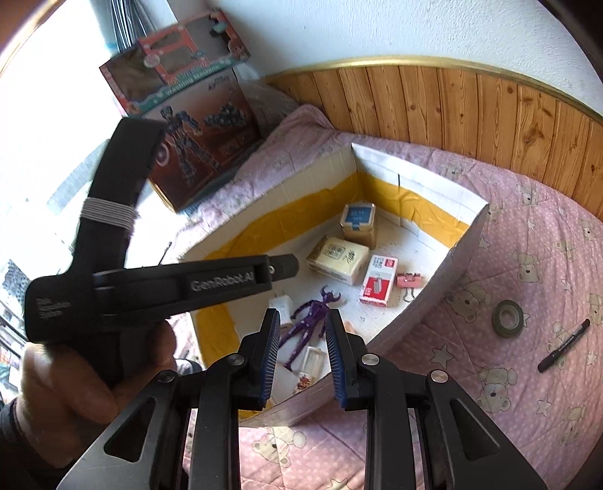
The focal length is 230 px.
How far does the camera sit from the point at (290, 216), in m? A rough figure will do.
Around 0.33 metres
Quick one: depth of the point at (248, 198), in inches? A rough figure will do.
Around 21 inches
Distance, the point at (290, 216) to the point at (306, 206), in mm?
Around 29 millimetres
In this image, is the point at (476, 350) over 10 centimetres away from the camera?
Yes
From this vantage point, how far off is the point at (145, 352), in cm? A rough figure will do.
Around 9 centimetres
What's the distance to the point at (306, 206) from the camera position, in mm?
Around 340 millimetres
